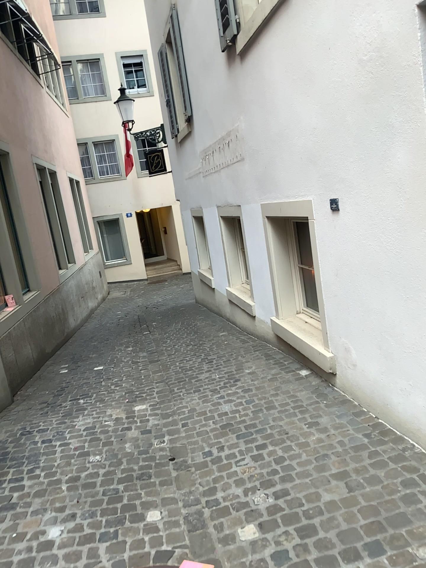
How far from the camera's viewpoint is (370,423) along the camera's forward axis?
2939 millimetres

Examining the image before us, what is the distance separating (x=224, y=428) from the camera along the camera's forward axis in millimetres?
3305

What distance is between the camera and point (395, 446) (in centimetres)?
263

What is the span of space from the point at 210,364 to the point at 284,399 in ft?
4.89

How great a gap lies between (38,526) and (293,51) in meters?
3.24

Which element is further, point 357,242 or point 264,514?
point 357,242

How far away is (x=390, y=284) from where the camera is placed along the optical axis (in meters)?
2.59

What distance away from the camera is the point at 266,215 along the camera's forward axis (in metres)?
4.79

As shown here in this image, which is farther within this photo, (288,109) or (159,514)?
(288,109)

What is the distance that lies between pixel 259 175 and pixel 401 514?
311 cm

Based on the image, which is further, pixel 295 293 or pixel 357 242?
pixel 295 293

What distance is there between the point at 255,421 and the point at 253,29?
3048mm

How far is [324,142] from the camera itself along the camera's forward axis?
9.88ft

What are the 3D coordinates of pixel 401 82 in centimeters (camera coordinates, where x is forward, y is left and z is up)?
(214, -86, 88)

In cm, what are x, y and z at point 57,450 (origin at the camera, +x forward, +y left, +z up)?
(332, 108, -121)

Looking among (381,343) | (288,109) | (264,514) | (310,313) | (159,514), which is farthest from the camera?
(310,313)

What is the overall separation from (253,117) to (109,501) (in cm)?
328

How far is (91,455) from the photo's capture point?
3.19 m

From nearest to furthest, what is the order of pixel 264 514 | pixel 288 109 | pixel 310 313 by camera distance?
pixel 264 514 → pixel 288 109 → pixel 310 313

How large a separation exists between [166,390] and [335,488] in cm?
220

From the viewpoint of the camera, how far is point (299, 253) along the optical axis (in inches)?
174

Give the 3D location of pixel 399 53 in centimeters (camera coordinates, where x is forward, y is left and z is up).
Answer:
(212, -84, 100)

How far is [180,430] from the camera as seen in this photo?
11.1ft
